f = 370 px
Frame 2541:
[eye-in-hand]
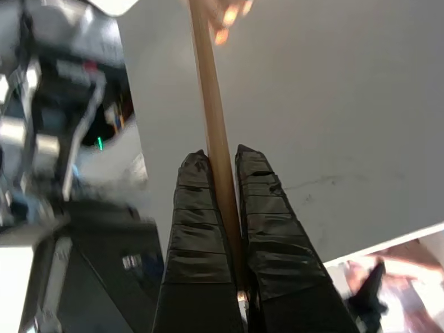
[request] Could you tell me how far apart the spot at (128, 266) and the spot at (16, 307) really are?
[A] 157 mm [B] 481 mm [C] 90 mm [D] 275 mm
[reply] A
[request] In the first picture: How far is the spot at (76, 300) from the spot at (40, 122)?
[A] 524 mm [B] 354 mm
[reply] A
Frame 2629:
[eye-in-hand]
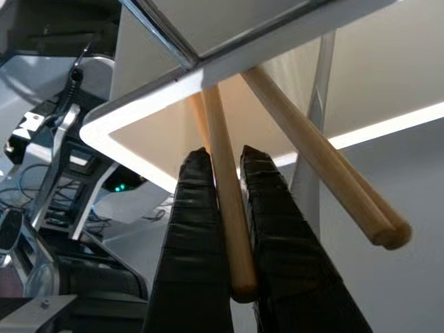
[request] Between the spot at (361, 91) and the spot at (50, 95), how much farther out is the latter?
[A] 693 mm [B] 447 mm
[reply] B
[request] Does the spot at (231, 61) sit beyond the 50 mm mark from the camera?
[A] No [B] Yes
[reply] B
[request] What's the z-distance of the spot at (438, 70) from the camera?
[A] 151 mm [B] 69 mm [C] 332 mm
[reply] A
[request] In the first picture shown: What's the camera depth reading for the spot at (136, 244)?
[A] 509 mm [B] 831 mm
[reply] A
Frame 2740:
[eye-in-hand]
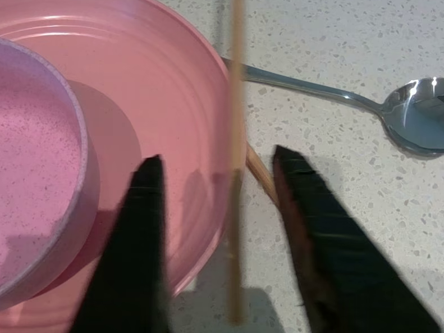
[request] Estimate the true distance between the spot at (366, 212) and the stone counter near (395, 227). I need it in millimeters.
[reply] 17 mm
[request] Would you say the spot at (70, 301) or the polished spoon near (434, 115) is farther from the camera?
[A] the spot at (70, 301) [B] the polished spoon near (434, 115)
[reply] B
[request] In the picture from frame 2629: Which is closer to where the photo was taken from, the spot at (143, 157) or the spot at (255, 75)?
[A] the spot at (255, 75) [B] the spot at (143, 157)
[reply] A
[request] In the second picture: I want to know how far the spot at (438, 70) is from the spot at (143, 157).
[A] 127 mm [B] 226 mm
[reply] A
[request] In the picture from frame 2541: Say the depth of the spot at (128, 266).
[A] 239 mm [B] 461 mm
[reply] B
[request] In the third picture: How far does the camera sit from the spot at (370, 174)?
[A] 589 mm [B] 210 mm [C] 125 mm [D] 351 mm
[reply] B
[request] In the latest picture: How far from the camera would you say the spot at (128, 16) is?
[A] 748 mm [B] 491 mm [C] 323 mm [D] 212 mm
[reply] D
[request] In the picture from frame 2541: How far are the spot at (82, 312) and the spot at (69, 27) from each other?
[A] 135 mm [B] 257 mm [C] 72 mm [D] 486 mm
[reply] D
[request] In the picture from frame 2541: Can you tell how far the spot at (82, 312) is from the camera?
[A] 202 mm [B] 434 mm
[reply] B
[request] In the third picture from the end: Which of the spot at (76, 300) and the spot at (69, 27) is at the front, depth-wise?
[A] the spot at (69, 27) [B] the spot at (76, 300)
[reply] B
